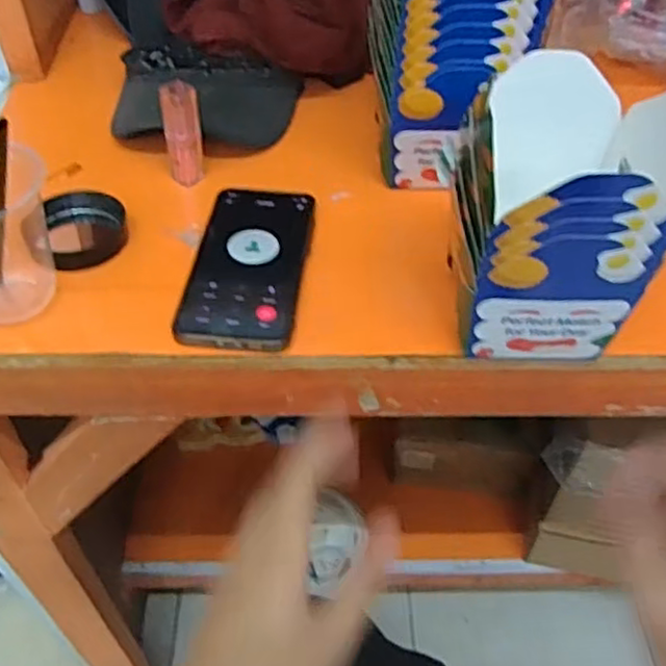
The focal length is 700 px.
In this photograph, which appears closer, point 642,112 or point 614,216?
point 614,216

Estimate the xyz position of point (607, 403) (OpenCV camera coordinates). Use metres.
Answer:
(0.197, 0.051, 0.501)

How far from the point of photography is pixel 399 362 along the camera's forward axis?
467 mm

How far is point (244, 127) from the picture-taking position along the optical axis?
62.6 cm

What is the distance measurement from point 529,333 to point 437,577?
2.503 ft

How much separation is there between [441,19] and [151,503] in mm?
882

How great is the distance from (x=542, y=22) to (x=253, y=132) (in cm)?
26.9

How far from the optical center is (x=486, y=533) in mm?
1077

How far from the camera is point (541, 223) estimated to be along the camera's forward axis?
1.178 feet

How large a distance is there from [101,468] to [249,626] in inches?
11.12

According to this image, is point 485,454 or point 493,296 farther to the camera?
point 485,454

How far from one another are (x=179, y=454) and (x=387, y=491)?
0.341 m

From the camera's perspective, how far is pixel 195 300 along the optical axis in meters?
0.474

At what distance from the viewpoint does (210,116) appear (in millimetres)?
619

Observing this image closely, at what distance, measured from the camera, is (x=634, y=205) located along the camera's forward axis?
0.349 m

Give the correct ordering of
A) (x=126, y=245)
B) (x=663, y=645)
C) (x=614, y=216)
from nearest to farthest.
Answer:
(x=663, y=645) < (x=614, y=216) < (x=126, y=245)

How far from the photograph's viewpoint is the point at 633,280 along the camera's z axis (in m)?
0.395

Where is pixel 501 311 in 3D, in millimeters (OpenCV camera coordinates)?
(100, -13, 417)

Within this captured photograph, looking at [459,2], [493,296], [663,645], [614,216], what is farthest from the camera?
[459,2]

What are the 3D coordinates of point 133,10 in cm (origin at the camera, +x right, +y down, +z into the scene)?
(-20.1, -32.4, 70.5)

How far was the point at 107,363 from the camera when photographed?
0.466 m

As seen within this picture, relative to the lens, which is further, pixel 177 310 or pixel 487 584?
pixel 487 584

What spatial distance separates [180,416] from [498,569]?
2.401ft
